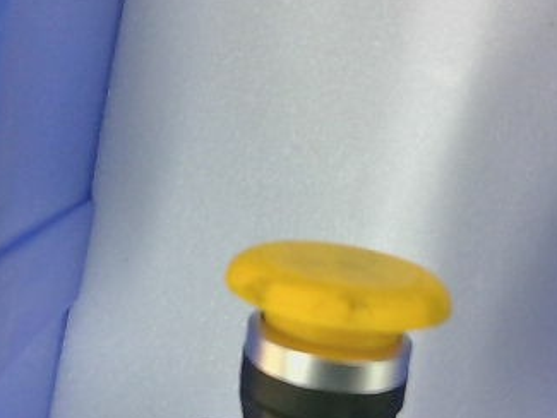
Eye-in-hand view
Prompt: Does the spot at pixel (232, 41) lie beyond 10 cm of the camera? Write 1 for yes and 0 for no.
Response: 1

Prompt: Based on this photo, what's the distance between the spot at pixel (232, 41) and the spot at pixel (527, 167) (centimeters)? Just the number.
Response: 10.6

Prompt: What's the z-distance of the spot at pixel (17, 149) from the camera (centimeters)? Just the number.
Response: 16.4

